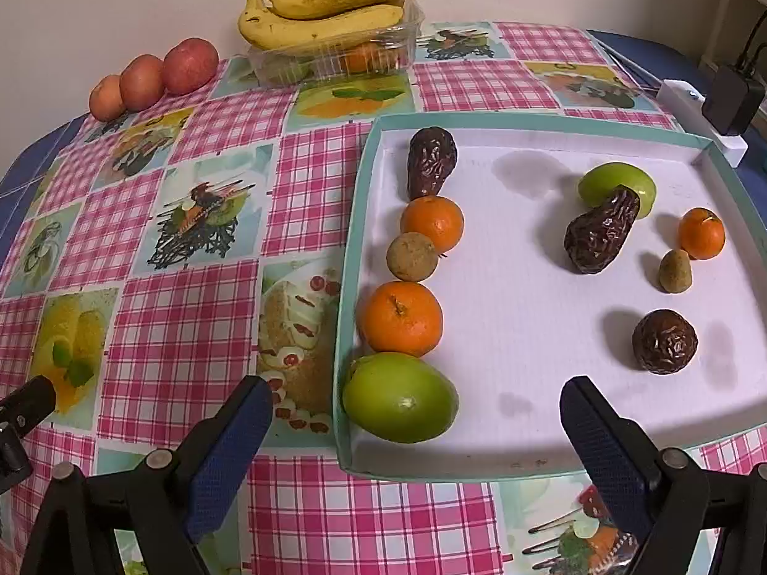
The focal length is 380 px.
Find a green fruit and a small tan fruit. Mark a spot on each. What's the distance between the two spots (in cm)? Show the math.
Green fruit: at (400, 398), depth ~ 14.6 cm
Small tan fruit: at (413, 259), depth ~ 18.6 cm
Difference in the image plane ~ 5.7 cm
Depth difference = 18.6 - 14.6 = 4.0 cm
Distance = sqrt(difference in the image plane**2 + depth difference**2) = sqrt(5.7**2 + 4.0**2) = 7.0 cm
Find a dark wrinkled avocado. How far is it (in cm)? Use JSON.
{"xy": [595, 237], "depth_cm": 18.7}
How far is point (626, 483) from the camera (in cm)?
6.4
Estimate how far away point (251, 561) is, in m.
0.136
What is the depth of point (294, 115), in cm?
30.9
